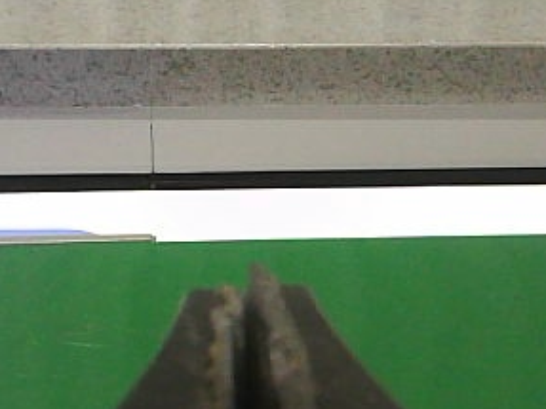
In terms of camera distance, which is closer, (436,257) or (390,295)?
(390,295)

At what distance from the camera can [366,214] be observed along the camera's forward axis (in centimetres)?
56.1

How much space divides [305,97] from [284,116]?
0.02 meters

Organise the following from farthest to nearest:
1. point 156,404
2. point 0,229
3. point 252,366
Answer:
1. point 0,229
2. point 252,366
3. point 156,404

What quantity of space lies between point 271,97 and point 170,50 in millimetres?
68

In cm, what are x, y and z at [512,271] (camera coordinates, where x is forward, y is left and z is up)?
(37.8, -9.5, -2.6)

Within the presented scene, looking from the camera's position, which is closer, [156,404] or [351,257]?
[156,404]

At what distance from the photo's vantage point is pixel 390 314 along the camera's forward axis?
0.35 metres

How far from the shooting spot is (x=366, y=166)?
1.945 feet

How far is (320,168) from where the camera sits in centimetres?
59.2

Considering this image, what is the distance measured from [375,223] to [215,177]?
110 mm

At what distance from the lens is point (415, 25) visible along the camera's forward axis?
582 millimetres

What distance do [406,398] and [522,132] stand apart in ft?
1.00

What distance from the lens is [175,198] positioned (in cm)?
57.6

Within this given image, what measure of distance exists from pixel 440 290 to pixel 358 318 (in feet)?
0.13

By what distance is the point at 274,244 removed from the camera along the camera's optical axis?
39.7 centimetres

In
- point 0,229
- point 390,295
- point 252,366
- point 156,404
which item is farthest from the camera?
point 0,229

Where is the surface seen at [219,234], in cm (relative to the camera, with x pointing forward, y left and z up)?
(53.7, 3.1, -1.7)

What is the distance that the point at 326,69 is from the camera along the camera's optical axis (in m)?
0.55

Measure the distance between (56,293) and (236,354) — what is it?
269mm

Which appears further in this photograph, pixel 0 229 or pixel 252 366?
pixel 0 229

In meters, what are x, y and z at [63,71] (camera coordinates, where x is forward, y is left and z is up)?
(0.543, 0.124, 0.078)

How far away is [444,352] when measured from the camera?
0.33 m
